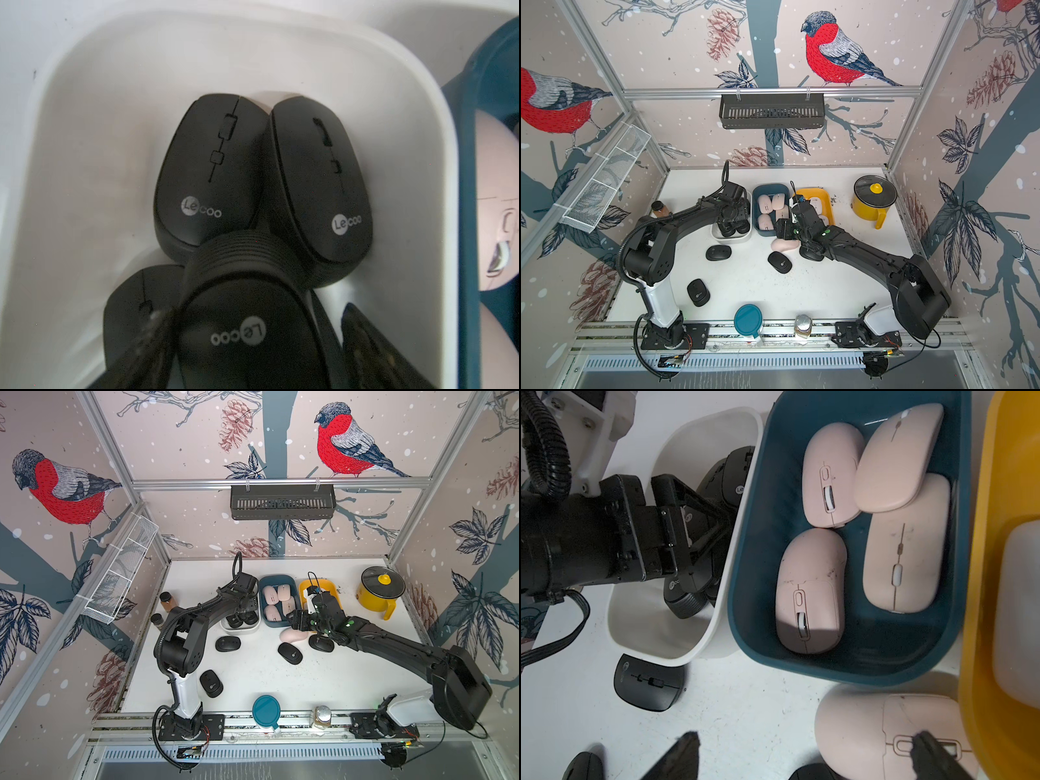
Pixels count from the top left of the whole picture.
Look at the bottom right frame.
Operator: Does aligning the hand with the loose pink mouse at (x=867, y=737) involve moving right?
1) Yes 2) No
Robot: 1
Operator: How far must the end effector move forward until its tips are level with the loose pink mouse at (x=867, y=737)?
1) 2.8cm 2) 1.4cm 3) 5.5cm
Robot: 3
